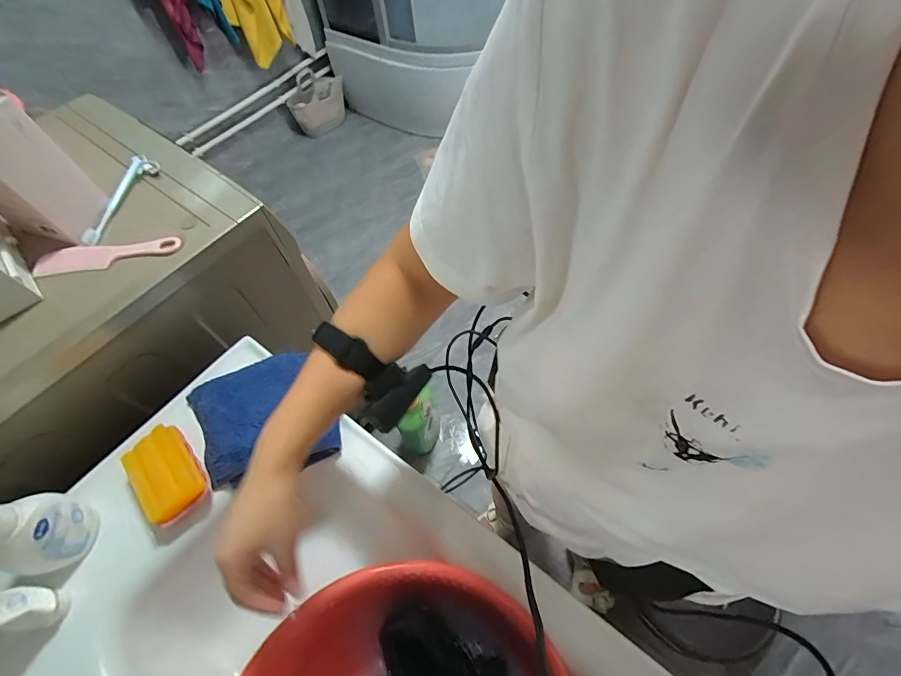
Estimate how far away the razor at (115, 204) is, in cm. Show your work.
Edge pixels: (152, 160), (82, 241)
Physical size parallel to the image plane ~ 17.7 cm
Size in pixels = sqrt((152 - 82)**2 + (241 - 160)**2) = 107 px
Focal length ~ 410 px
Distance = focal length * physical size / size in pixels = 410 * 17.7 / 107 = 67.8 cm
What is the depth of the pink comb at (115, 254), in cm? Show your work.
Edge pixels: (35, 264), (181, 248)
Physical size parallel to the image plane ~ 22.4 cm
Size in pixels = sqrt((181 - 35)**2 + (264 - 248)**2) = 147 px
Distance = focal length * physical size / size in pixels = 410 * 22.4 / 147 = 62.5 cm
